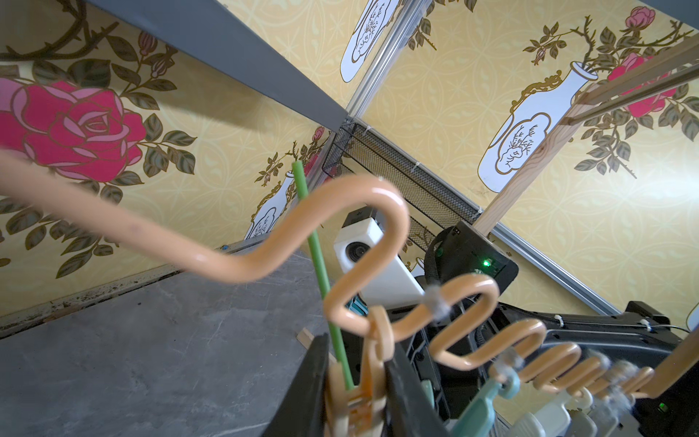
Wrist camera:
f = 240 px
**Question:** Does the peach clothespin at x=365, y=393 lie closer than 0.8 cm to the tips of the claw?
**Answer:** no

